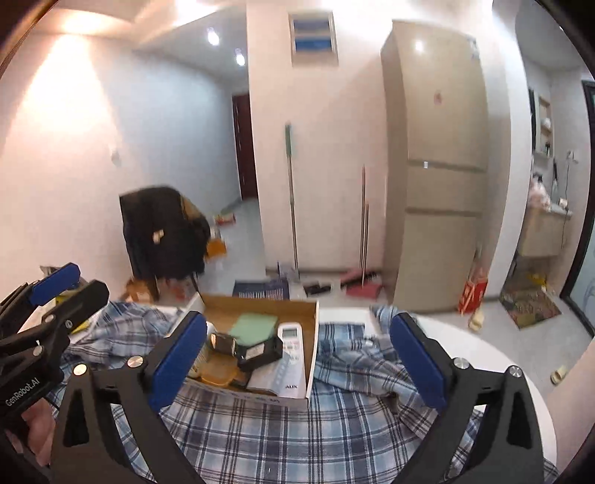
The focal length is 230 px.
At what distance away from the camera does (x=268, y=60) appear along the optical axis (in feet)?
3.960

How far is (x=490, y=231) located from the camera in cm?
114.4

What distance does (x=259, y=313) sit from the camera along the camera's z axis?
416mm

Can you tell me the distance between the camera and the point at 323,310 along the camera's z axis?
1.449 ft

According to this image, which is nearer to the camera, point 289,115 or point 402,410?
point 402,410

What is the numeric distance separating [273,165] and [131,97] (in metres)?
1.700

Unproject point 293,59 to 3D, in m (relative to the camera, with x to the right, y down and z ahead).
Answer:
(-0.018, -1.310, 1.188)

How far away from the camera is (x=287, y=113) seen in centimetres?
137.8

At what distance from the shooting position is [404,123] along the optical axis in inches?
36.02

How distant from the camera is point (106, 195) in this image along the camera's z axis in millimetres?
1391

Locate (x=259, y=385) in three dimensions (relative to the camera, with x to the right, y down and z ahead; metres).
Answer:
(-0.048, 0.179, 0.258)

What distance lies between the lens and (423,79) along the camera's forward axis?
0.754 meters

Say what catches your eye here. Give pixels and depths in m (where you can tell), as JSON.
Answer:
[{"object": "blue plaid cloth", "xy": [282, 439], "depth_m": 0.211}, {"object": "open cardboard box", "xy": [310, 365]}, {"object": "white remote", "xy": [289, 337], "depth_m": 0.349}, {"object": "amber case", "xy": [219, 374], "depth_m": 0.266}]

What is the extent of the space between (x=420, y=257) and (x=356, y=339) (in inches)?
40.39

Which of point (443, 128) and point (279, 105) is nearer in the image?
point (443, 128)

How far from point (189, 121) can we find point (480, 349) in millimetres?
3400

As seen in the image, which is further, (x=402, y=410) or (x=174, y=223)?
(x=174, y=223)

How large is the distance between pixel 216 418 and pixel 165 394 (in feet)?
0.830
